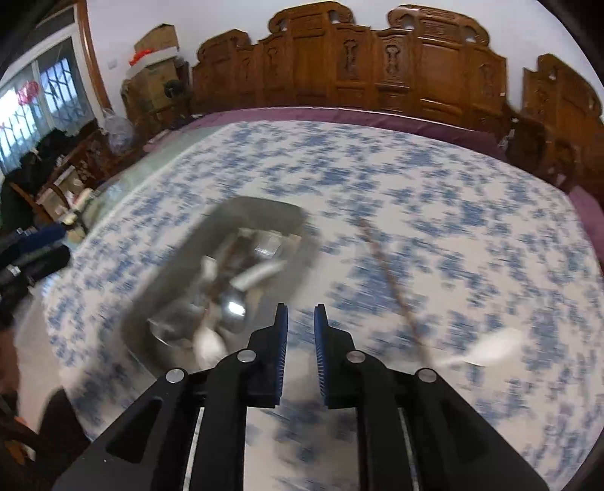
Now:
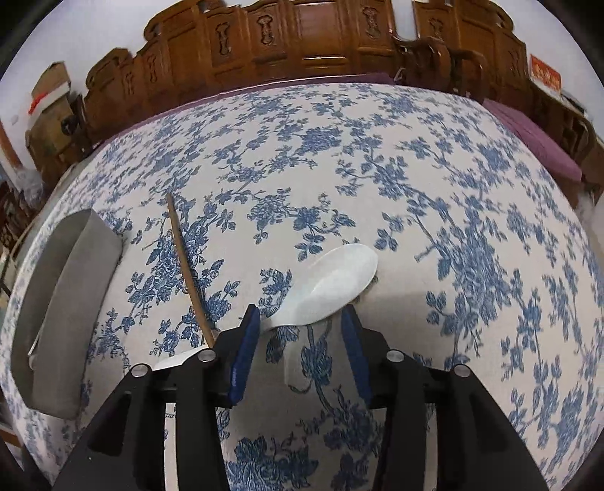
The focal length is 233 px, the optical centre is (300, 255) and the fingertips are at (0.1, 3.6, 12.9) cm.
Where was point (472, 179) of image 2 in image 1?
[557, 276]
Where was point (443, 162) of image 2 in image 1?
[543, 258]
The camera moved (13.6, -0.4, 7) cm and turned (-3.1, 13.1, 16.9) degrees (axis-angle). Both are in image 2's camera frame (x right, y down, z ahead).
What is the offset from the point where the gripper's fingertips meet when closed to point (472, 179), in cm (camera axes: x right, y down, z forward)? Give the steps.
In image 1: (557, 276)
Lens distortion: too large to triangulate
Estimated depth ≈ 18.1 cm
Right of the camera ≈ 17.7 cm
Down from the camera ≈ -7.8 cm
Offset = (right, down, depth) − fingertips = (17.7, -7.8, 18.1) − (0.1, 3.6, 12.9) = (17.6, -11.4, 5.2) cm
Between the fingers? no
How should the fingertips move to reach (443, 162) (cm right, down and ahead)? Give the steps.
In image 1: (543, 258)
Lens distortion: too large to triangulate
Estimated depth ≈ 20.0 cm
Right of the camera ≈ 15.3 cm
Down from the camera ≈ -9.9 cm
Offset = (right, down, depth) − fingertips = (15.3, -9.9, 20.0) − (0.1, 3.6, 12.9) = (15.2, -13.5, 7.1) cm
Between the fingers? no
